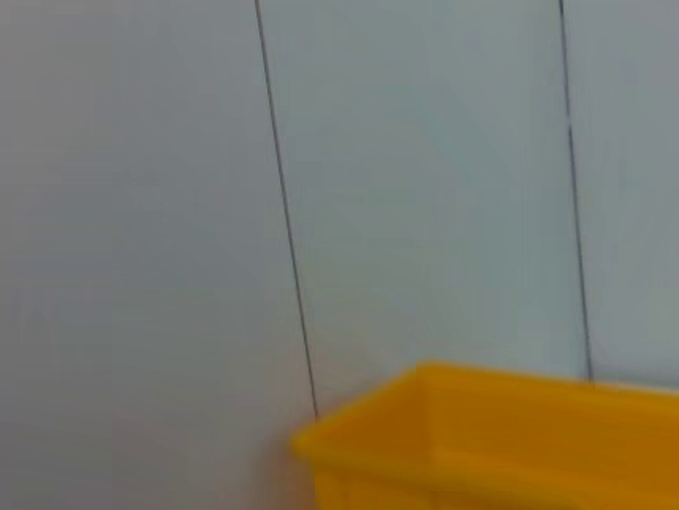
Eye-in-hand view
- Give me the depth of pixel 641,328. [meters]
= 0.888
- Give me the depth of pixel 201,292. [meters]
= 0.526
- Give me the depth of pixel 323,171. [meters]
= 0.607
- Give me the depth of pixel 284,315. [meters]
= 0.580
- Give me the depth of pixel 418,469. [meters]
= 0.501
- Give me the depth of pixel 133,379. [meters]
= 0.489
